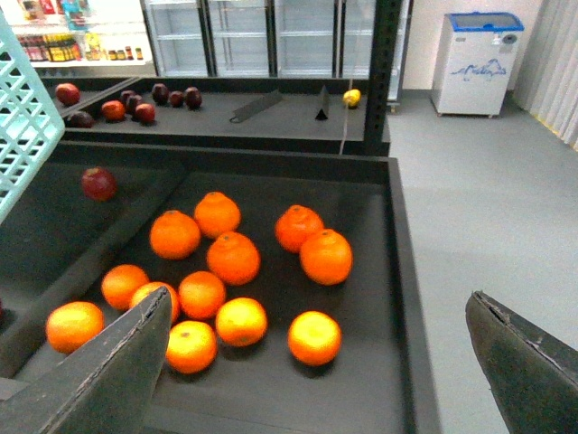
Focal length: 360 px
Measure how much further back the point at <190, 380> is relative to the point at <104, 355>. approx. 16.6 inches
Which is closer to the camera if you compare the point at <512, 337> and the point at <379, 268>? the point at <512, 337>
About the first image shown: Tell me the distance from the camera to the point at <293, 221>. approx. 27.0 inches
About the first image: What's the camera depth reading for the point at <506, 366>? approx. 3.3 inches
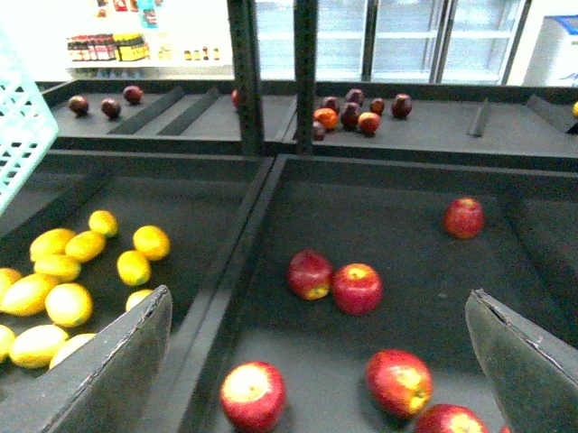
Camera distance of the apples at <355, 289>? approx. 22.7 inches
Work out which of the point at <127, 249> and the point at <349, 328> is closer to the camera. the point at <349, 328>
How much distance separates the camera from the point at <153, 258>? approx. 28.2 inches
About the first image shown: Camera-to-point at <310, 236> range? approx. 26.1 inches
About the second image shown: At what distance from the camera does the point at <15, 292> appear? approx. 23.8 inches
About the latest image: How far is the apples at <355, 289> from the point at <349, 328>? approx. 2.6 inches
